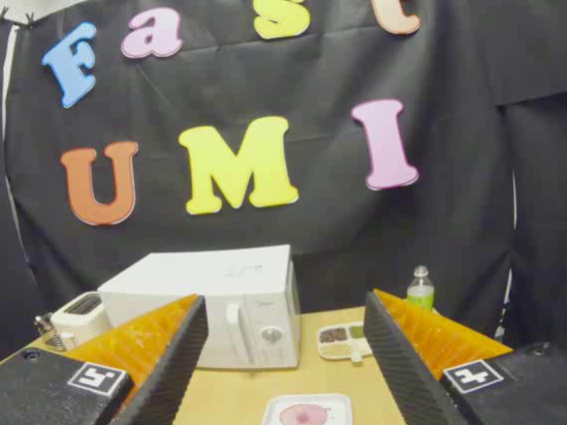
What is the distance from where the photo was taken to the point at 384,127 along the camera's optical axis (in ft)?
3.244

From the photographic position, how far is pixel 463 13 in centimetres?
87.1

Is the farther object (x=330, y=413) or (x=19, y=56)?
(x=19, y=56)

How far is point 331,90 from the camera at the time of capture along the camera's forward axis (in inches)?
39.34

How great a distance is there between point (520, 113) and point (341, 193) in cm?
69.5

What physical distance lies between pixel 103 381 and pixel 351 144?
1.024 metres

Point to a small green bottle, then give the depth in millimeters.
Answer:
[420, 288], 683 millimeters

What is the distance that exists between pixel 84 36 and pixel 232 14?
0.642 m

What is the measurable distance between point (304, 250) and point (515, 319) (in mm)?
908

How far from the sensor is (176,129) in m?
1.020

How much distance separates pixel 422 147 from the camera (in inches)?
39.19

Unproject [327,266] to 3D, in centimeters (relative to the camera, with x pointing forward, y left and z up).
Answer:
(106.7, -14.8, -20.8)

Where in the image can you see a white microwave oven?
[212, 300]

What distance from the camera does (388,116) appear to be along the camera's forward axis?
0.983m

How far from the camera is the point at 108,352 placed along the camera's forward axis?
0.094 metres

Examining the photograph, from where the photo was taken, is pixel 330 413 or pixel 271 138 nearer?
pixel 330 413

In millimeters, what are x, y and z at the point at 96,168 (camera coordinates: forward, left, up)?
(1038, 686, 166)

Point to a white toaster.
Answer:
(78, 316)

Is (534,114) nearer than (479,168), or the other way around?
(534,114)

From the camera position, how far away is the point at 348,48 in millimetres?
967
